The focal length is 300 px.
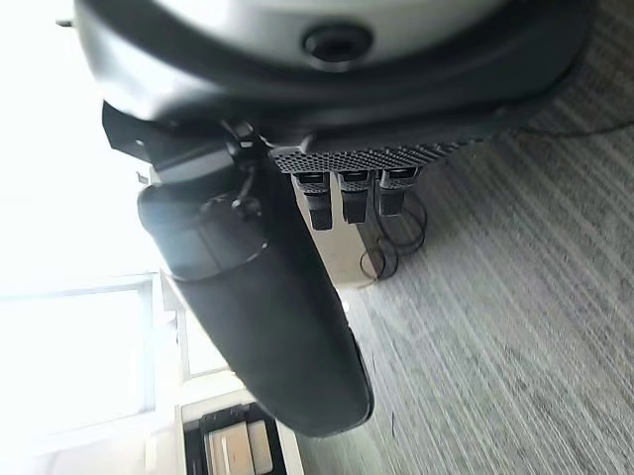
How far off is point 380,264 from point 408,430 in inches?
24.41

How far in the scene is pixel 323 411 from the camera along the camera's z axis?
89 millimetres

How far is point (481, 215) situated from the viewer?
806 mm

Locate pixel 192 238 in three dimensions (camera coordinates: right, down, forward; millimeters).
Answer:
(-30, -2, 74)

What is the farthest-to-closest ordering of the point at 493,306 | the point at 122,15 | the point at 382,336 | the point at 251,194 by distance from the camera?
the point at 382,336 → the point at 493,306 → the point at 251,194 → the point at 122,15

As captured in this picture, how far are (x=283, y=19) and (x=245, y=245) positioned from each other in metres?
0.05

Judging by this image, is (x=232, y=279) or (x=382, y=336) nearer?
(x=232, y=279)

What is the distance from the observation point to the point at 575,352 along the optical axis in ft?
2.12

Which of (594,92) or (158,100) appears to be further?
(594,92)

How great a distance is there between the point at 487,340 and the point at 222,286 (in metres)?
0.92

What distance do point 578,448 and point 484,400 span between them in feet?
0.70

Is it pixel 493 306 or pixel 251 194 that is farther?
pixel 493 306

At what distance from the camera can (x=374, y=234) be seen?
1.18 m

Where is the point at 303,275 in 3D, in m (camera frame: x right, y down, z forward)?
(-0.003, 0.008, 0.083)

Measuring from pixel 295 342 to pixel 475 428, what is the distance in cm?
102.3

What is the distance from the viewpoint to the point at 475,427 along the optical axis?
2.802ft

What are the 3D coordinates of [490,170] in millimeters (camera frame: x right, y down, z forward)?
(457, -203, 777)

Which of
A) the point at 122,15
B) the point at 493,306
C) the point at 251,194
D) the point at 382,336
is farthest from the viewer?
the point at 382,336

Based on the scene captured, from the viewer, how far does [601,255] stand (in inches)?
23.64

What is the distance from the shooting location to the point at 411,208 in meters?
1.02

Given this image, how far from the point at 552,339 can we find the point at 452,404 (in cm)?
37.8

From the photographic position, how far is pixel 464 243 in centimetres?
85.5

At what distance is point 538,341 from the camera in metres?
0.70
